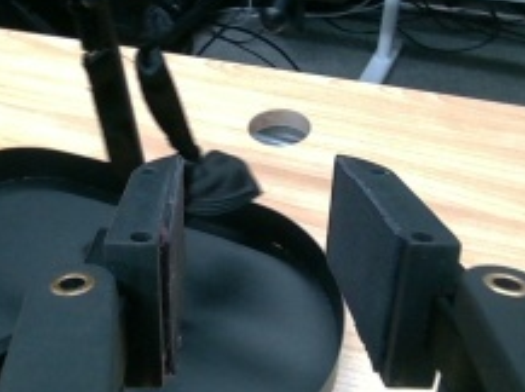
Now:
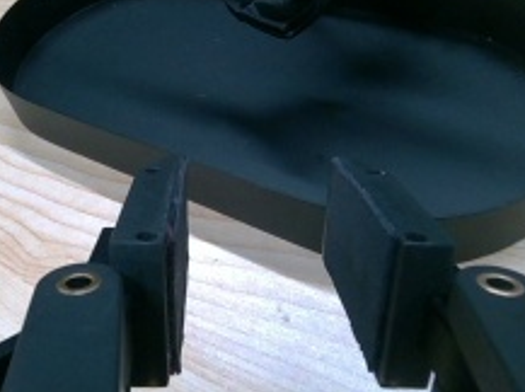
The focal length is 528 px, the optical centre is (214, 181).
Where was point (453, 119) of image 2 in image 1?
[248, 332]
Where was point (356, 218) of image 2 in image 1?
on the gripper
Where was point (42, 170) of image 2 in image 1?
out of view
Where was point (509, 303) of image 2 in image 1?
on the gripper
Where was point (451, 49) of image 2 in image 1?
[256, 258]
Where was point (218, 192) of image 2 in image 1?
out of view
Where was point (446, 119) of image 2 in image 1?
[243, 332]
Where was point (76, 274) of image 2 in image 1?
on the gripper
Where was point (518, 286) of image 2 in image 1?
on the gripper
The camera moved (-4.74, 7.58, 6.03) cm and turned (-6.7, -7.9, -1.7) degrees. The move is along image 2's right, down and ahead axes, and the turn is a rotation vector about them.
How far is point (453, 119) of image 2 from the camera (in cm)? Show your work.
Match in image 1: (248, 332)
Lens distortion: small
Without the rotation = (248, 332) rotated by (6.7, 7.9, 1.7) degrees = (317, 271)
Parallax in y = 271 − 119 = 152 px
Pixels from centre = 271 − 181 = 90 px
Depth = (focal length × move down − pixels from centre × move ahead) ÷ parallax = (528 × 7.58 − 90 × 6.03) ÷ 152 = (4002.24 − 542.7) ÷ 152 = 3459.54 ÷ 152 = 22.8 cm
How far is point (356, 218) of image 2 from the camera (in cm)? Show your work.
Match in image 1: it moves with the camera, so can't triangulate
Depth ≈ 8.9 cm
